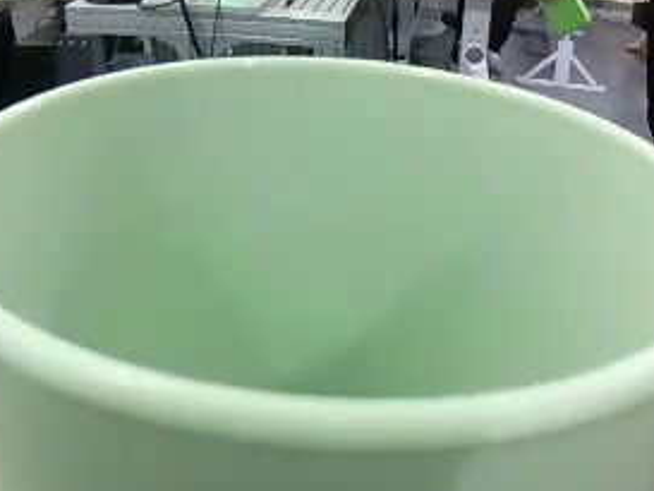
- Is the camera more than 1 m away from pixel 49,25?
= yes
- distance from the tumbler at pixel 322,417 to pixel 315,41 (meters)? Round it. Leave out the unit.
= 1.66
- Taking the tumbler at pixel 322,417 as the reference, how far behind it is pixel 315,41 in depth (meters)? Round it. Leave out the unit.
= 1.60
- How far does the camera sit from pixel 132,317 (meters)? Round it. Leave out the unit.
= 0.12
